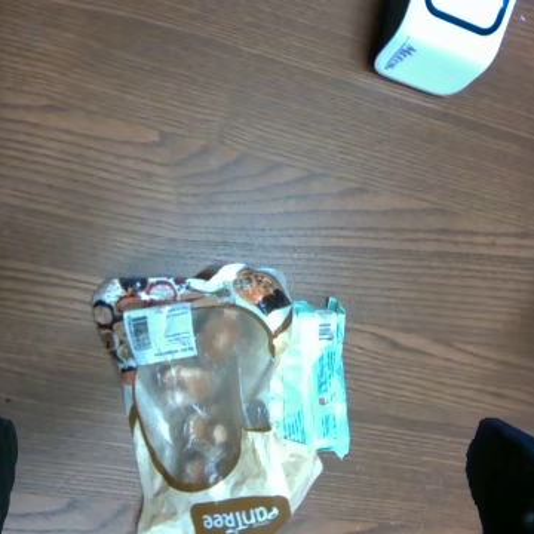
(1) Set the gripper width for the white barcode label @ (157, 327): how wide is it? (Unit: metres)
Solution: 0.047 metres.
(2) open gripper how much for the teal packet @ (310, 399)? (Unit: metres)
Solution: 0.051 metres.
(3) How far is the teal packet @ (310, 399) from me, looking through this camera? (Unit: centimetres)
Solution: 37.3 centimetres.
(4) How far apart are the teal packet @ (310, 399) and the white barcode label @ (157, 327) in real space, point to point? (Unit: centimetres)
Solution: 13.2 centimetres.
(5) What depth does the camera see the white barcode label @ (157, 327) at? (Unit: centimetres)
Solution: 34.1 centimetres.
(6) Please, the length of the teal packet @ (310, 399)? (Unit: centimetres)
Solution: 11.0 centimetres.
